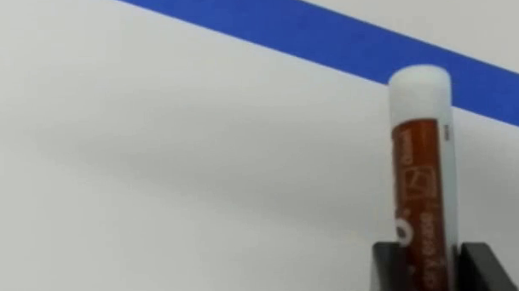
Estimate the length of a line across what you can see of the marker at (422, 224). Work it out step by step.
Actual span ≈ 1.6 cm
Edge pixels: (396, 226), (456, 222)
Span in pixels = √((456 − 396)² + (226 − 222)²) = 60 px
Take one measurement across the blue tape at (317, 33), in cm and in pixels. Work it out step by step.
Actual span ≈ 2.3 cm
Edge pixels: (309, 59), (325, 8)
Span in pixels = √((325 − 309)² + (59 − 8)²) = 53 px
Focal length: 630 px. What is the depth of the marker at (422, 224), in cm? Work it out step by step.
Distance from the camera = focal length × actual span / span in pixels = 630 × 1.6 / 60 = 16.8 cm
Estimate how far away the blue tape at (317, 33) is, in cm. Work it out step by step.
Distance from the camera = focal length × actual span / span in pixels = 630 × 2.3 / 53 = 27.3 cm
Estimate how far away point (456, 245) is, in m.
0.17
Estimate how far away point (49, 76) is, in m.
0.28
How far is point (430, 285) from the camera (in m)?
0.16
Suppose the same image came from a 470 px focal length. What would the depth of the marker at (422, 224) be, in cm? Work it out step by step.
Distance from the camera = focal length × actual span / span in pixels = 470 × 1.6 / 60 = 12.5 cm
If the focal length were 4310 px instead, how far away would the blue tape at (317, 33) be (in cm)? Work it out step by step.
Distance from the camera = focal length × actual span / span in pixels = 4310 × 2.3 / 53 = 187.0 cm
